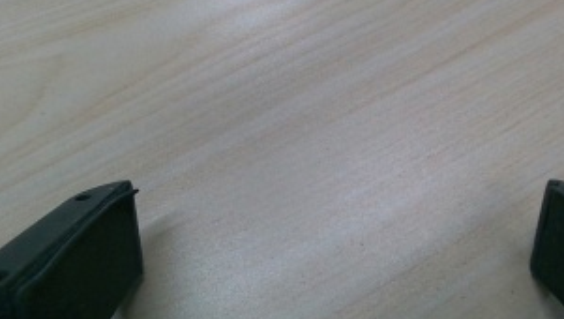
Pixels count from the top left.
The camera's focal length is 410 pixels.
| the surface at column 403, row 145 / the surface at column 250, row 134 distance | 4.5 centimeters |
| direct distance the surface at column 531, row 4–the surface at column 345, row 149 | 8.8 centimeters |
| viewer distance to the surface at column 529, row 214 | 10.6 centimeters |
| excess range of the surface at column 531, row 4 relative to the surface at column 345, row 149 | 2.3 centimeters |
| the surface at column 42, row 102 to the surface at column 428, row 149 straight line | 11.7 centimeters |
